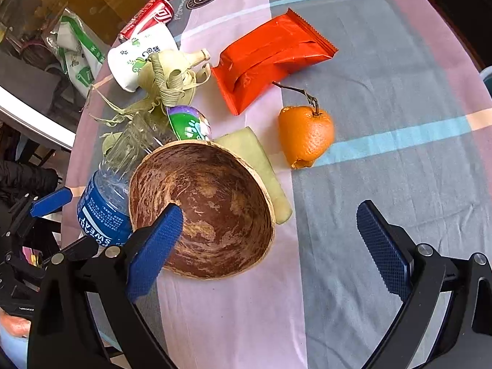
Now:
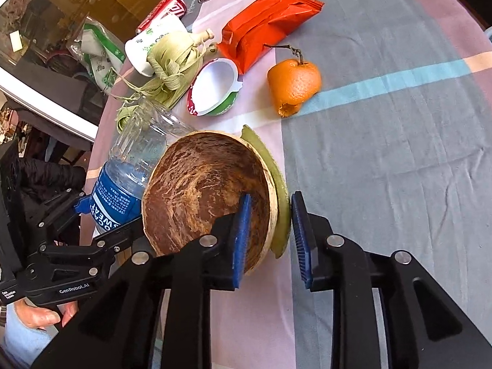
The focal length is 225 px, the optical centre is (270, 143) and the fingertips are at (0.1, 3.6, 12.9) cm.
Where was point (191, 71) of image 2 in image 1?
[185, 96]
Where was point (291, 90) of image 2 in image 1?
[308, 146]
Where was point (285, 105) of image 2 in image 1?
[300, 160]
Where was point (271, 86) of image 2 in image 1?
[283, 135]
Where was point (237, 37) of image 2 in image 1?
[238, 70]
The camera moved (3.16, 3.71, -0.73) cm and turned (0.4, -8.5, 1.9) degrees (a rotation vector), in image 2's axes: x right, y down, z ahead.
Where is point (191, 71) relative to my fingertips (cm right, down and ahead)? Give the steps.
Match in image 1: (185, 96)
Lens distortion: too large to triangulate
Depth by eye: about 20.8 cm
Right of the camera: about -7.9 cm
Down from the camera: about -7.3 cm
Offset = (right, down, depth) - fingertips = (-7.9, -7.3, 20.8) - (0.1, 3.6, 12.9) = (-8.0, -10.9, 7.9) cm
If I closed now, would that point be between the fingertips? no
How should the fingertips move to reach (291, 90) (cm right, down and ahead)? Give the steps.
Match in image 1: (308, 146)
Lens distortion: small
Without the rotation = (308, 146) rotated by (-0.4, 8.5, -1.9) degrees = (344, 146)
Parallax in y = 146 - 90 = 56 px
Pixels from centre = 146 - 143 = 3 px
Depth = (focal length * move down - pixels from centre * move ahead) / parallax = (225 * 3.71 - 3 * (-0.73)) / 56 = (834.75 - (-2.19)) / 56 = 836.94 / 56 = 14.9 cm
Right of the camera = (x - centre x) * depth / focal length = (291 - 270) * 14.9 / 225 = 1.4 cm
Down from the camera = (y - centre y) * depth / focal length = (90 - 143) * 14.9 / 225 = -3.5 cm
Offset = (right, down, depth) - fingertips = (1.4, -3.5, 14.9) - (0.1, 3.6, 12.9) = (1.3, -7.1, 2.0) cm
If I closed now, would that point be between the fingertips? no
